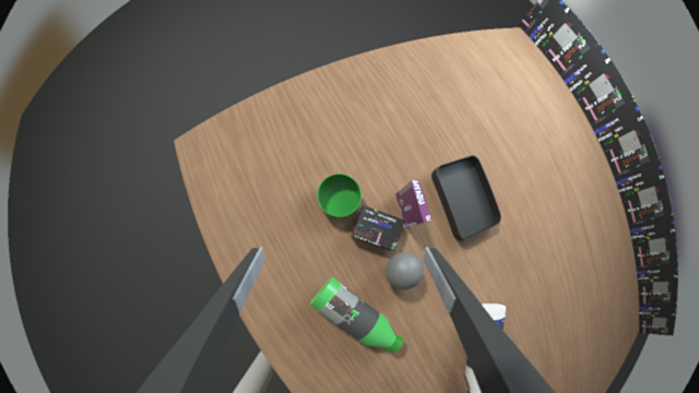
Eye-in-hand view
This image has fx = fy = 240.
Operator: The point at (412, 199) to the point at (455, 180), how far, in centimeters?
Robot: 13.7 cm.
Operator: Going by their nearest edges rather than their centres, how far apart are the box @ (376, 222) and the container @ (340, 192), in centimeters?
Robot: 0.6 cm.
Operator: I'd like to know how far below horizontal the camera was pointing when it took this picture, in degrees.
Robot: 77°.
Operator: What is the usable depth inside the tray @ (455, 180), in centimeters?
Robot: 2.2 cm.
